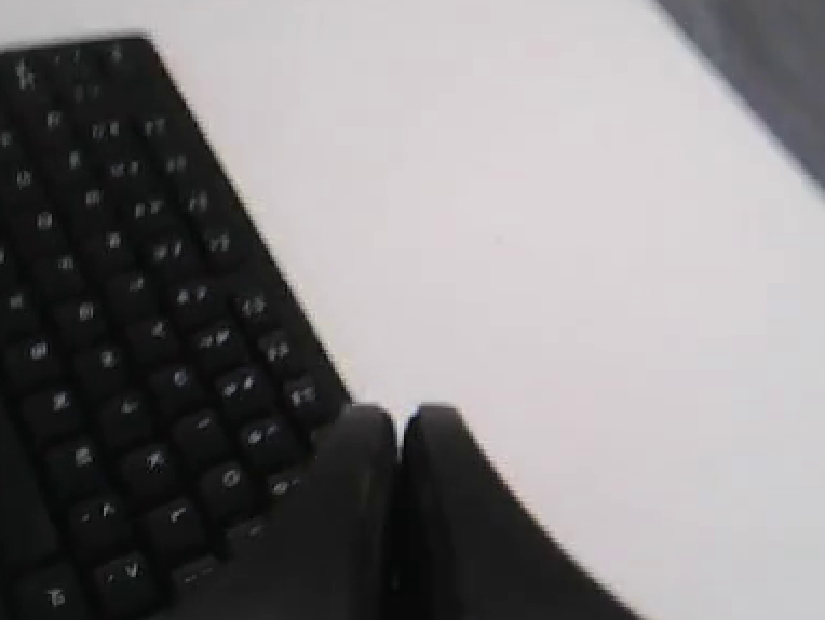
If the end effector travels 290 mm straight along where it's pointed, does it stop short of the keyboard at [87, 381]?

no

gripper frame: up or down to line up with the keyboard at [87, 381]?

down

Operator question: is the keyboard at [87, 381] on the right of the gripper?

no

